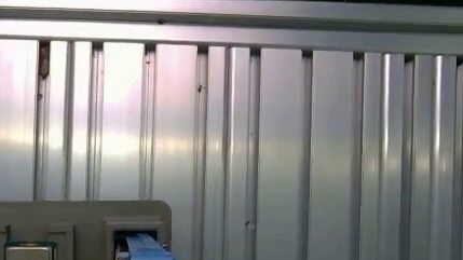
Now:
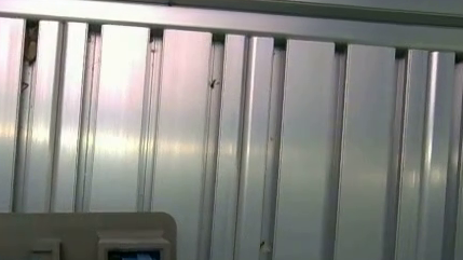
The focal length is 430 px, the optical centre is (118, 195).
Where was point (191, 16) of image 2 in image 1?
[179, 32]
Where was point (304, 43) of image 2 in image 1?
[276, 51]
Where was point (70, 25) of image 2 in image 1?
[77, 44]
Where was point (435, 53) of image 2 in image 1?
[387, 55]
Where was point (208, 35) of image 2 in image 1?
[194, 47]
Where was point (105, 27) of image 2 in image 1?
[106, 44]
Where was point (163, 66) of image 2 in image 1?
[157, 75]
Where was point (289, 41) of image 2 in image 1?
[263, 50]
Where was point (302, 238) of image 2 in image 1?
[281, 218]
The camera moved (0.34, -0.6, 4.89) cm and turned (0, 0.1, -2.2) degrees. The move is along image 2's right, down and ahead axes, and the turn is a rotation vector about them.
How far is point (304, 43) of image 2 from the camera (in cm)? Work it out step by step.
Match in image 1: (276, 51)
Lens distortion: small
Corrected for the turn = (276, 51) rotated by (0, -0.1, 2.2) degrees = (281, 57)
Disparity in x = 281 - 304 = -23 px
Pixels from centre = 281 - 118 = 163 px
Depth = (focal length · move right - pixels from centre · move ahead) / disparity = (430 · 0.34 - 163 · 4.89) / (-23) = (146.2 - 797.07) / (-23) = -650.87 / (-23) = 28.3 cm
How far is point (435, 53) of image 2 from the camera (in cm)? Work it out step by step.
Match in image 1: (387, 55)
Lens distortion: too large to triangulate
Depth ≈ 27.4 cm
